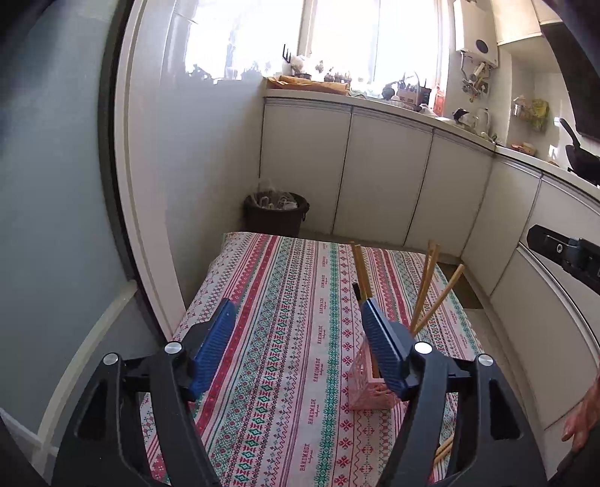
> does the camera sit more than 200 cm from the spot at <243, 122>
nope
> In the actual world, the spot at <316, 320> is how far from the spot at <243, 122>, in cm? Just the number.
73.2
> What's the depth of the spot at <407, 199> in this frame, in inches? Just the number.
40.9
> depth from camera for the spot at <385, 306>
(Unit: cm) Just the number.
44.4
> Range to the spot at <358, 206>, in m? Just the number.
1.095
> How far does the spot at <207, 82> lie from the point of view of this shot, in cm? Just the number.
45.9
